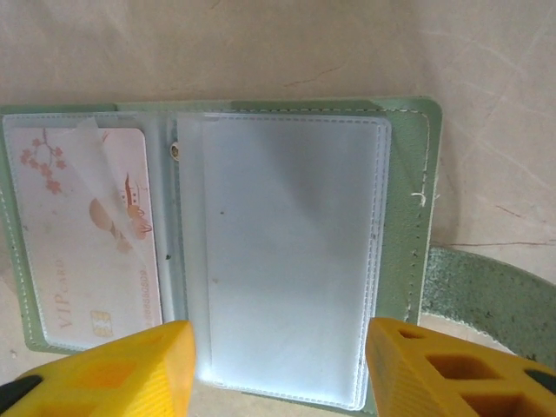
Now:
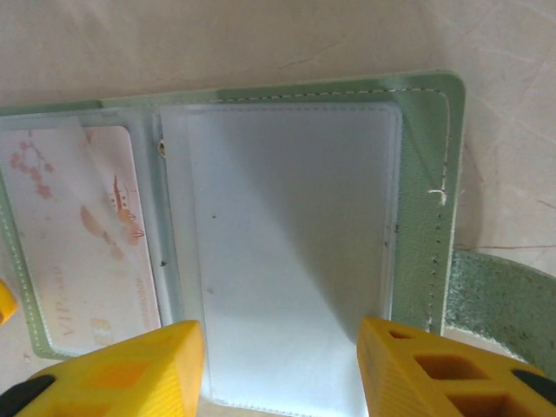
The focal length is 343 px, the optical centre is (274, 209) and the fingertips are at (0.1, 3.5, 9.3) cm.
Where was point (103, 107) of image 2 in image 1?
[119, 110]
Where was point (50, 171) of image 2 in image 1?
[62, 168]
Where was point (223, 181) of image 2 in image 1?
[232, 181]
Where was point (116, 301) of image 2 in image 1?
[118, 293]
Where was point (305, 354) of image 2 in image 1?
[300, 339]
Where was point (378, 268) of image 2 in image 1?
[367, 259]
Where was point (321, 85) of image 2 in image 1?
[323, 102]
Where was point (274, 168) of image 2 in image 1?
[279, 171]
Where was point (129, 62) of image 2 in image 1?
[146, 72]
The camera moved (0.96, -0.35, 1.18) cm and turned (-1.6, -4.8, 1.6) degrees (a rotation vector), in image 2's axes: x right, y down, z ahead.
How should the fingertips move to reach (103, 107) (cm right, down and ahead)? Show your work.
Match in image 1: (119, 110)
Lens distortion: small
Without the rotation = (119, 110) rotated by (1.6, 4.8, -1.6) degrees = (149, 107)
Parallax in x = 149 - 103 = 46 px
Pixels from centre = 149 - 274 = -125 px
Depth = (focal length * move right - pixels from centre * move ahead) / parallax = (343 * 0.96 - (-125) * 1.18) / 46 = (329.28 - (-147.5)) / 46 = 476.78 / 46 = 10.4 cm
Right of the camera = (x - centre x) * depth / focal length = (103 - 274) * 10.4 / 343 = -5.2 cm
Down from the camera = (y - centre y) * depth / focal length = (107 - 209) * 10.4 / 343 = -3.1 cm
From the fingertips = (right, down, depth) - fingertips = (-5.2, -3.1, 10.4) - (0.1, 3.5, 9.3) = (-5.3, -6.6, 1.1) cm
Between the fingers? no
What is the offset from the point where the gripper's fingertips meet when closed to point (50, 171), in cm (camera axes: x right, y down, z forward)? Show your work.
Match in image 1: (62, 168)
Lens distortion: small
Without the rotation = (62, 168) rotated by (1.6, 4.8, -1.6) degrees = (98, 166)
Parallax in x = 98 - 50 = 48 px
Pixels from centre = 98 - 274 = -176 px
Depth = (focal length * move right - pixels from centre * move ahead) / parallax = (343 * 0.96 - (-176) * 1.18) / 48 = (329.28 - (-207.68)) / 48 = 536.96 / 48 = 11.2 cm
Right of the camera = (x - centre x) * depth / focal length = (50 - 274) * 11.2 / 343 = -7.3 cm
Down from the camera = (y - centre y) * depth / focal length = (171 - 209) * 11.2 / 343 = -1.2 cm
From the fingertips = (right, down, depth) - fingertips = (-7.3, -1.2, 11.2) - (0.1, 3.5, 9.3) = (-7.4, -4.7, 1.9) cm
Between the fingers? no
